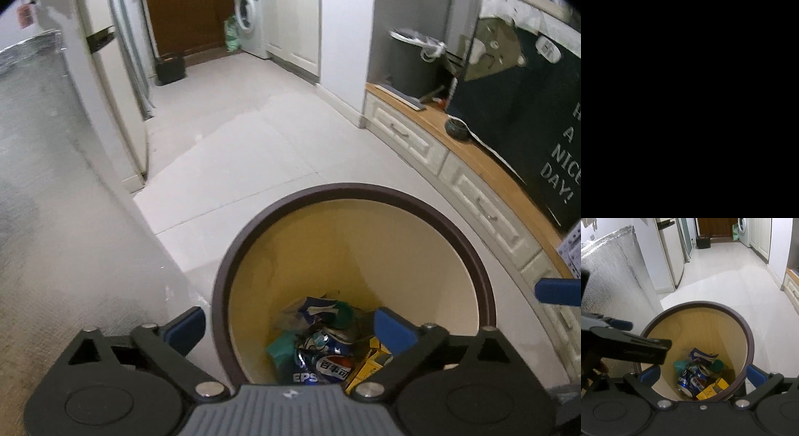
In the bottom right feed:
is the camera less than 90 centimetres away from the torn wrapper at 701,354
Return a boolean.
True
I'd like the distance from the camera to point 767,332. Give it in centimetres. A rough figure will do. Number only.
80
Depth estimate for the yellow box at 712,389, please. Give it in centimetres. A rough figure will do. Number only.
36
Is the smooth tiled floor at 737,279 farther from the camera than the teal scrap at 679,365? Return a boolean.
True
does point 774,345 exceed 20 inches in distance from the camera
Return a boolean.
True
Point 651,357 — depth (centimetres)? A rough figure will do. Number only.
14
